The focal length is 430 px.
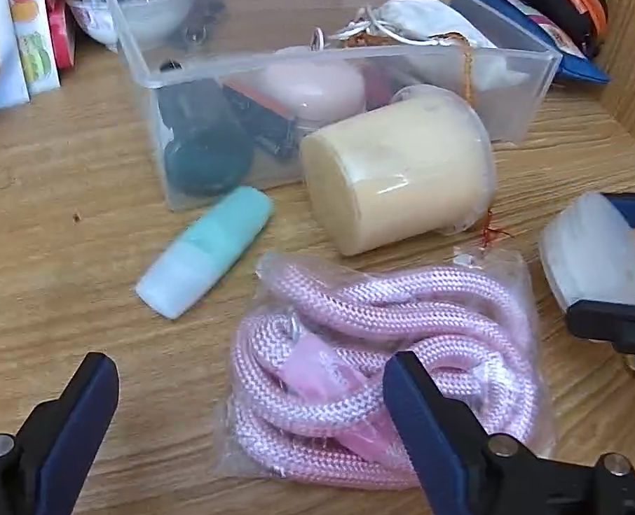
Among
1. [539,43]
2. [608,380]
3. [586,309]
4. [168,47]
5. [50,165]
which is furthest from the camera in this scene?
[168,47]

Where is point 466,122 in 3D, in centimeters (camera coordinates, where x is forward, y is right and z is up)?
(16.3, 6.2, 5.4)

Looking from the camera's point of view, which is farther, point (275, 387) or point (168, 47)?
point (168, 47)

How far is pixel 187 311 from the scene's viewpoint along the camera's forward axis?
0.162 m

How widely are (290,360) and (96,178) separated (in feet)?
0.470

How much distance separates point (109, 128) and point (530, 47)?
280 mm

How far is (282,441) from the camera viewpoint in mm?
124

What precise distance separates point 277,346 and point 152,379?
0.163 ft

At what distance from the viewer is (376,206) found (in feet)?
0.509

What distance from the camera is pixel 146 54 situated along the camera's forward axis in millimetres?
271

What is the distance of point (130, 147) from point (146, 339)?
0.393ft

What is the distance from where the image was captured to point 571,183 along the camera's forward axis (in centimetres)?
27.6

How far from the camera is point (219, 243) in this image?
169 millimetres

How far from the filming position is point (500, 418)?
131mm

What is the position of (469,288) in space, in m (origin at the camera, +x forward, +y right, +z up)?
(0.156, 0.057, -0.012)

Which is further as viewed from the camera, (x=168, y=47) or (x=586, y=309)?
(x=168, y=47)

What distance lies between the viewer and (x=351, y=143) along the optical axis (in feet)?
0.512

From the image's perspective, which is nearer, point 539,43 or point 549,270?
point 549,270

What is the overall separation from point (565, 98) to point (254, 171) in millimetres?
374

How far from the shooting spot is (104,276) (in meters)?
0.164

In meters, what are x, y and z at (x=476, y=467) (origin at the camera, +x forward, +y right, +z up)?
(0.073, 0.032, -0.040)

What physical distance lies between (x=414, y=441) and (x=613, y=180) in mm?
324

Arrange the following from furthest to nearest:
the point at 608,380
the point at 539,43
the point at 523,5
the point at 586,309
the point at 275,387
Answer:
the point at 523,5, the point at 539,43, the point at 608,380, the point at 586,309, the point at 275,387
